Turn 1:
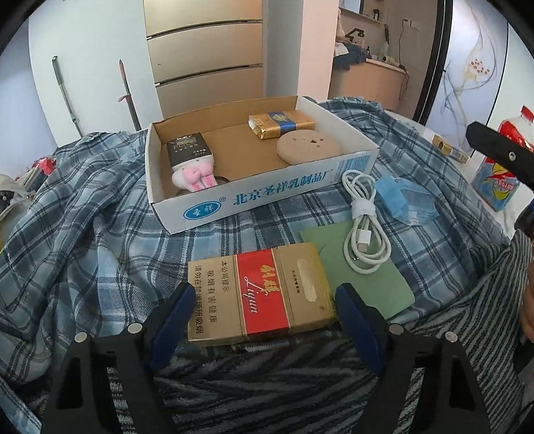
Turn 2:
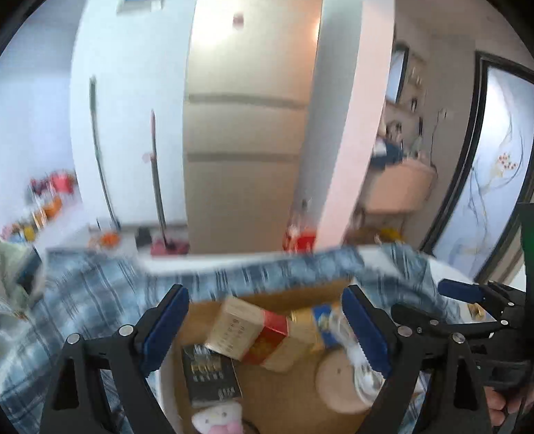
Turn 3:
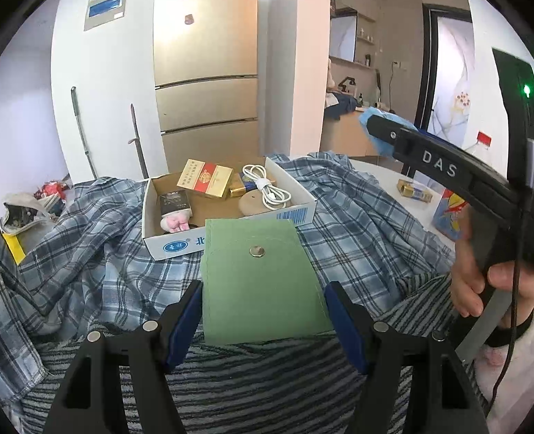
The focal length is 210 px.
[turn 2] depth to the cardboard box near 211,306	20.5cm
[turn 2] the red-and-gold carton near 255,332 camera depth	15.1cm
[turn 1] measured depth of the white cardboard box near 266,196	18.9cm
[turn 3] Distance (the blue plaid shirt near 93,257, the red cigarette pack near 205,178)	22.8cm
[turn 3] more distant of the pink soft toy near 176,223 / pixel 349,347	The pink soft toy near 176,223
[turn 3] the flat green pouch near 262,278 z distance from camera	12.1cm
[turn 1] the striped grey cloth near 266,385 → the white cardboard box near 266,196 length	14.9cm
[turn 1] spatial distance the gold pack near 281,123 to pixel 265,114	3.9cm
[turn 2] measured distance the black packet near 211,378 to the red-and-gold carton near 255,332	6.9cm
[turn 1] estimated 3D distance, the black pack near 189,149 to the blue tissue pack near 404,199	23.2cm
